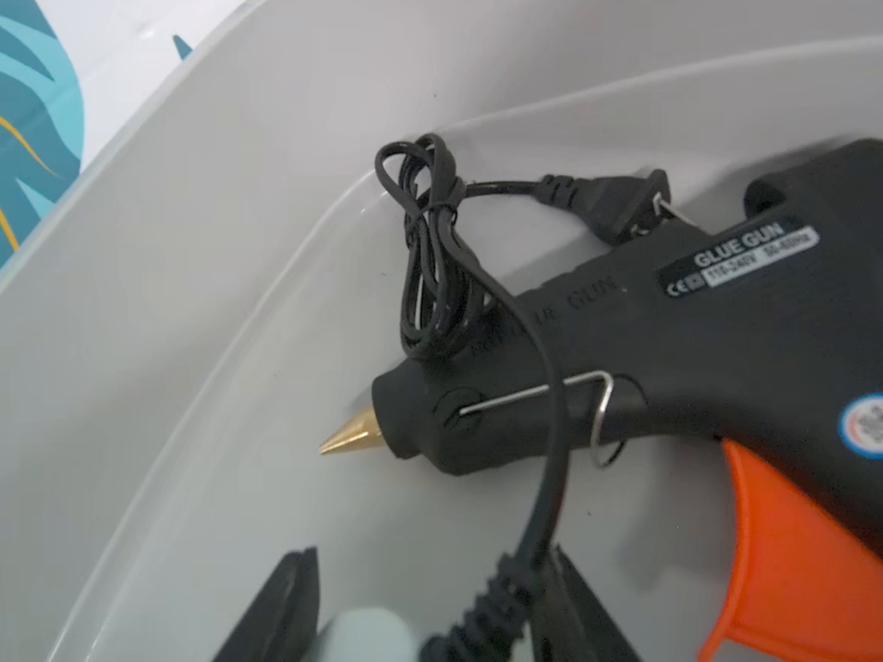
[request] Would a move to the left bring the gripper in line with the black glue gun near (x=769, y=338)? True or false?
[reply] False.
[request] how far should the hand go to the side and up or down to be in front of the storage box near (x=96, y=309)
[reply] Left: 10.7 cm / up: 0.6 cm.
[request] Is the pale glue gun near (x=362, y=658) less than 5 cm from where the fingers end? True or false?
[reply] True.
[request] How far ahead, along the approach direction, is the storage box near (x=96, y=309) from the gripper fingers?
[reply] 8.4 cm.
[request] How far up or down in the gripper frame must the TCP shift to be aligned with the black glue gun near (x=769, y=338)?
[reply] Up: 2.8 cm.
